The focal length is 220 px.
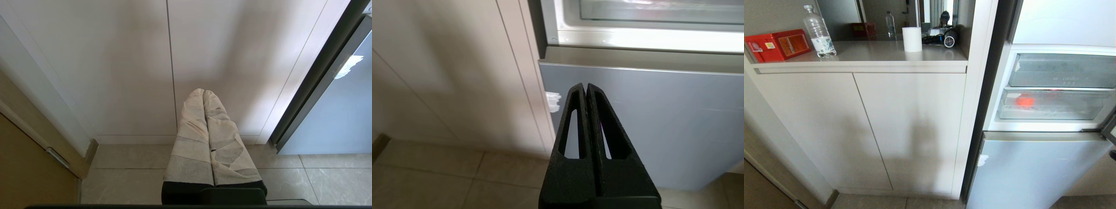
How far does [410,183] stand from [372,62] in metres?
0.731

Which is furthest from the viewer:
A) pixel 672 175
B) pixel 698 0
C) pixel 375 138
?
pixel 375 138

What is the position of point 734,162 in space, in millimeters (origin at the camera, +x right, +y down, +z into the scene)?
(590, 194, 750)

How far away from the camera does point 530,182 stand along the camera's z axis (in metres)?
1.164

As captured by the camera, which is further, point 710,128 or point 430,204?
point 430,204

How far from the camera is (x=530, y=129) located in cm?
96.9

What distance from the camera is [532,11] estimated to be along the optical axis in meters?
0.509

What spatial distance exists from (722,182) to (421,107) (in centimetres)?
139.4

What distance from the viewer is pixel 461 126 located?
3.479 feet

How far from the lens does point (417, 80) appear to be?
806 mm

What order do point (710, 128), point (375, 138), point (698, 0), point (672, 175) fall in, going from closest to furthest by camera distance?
point (698, 0) → point (710, 128) → point (672, 175) → point (375, 138)

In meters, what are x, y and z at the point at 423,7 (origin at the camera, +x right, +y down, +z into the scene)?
(-0.314, -0.229, 0.537)

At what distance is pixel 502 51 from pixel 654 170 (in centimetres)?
71.9

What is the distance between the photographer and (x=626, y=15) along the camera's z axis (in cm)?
46.0

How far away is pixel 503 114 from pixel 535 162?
0.421 meters

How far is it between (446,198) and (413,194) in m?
0.180

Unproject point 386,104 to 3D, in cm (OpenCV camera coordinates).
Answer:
(-72.1, -0.1, 98.8)

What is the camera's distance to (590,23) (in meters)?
0.482

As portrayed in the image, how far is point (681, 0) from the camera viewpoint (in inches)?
16.61

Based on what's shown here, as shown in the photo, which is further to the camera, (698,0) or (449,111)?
(449,111)

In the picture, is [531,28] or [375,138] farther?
[375,138]

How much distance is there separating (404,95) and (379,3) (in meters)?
0.449

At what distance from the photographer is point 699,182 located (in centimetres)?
93.7
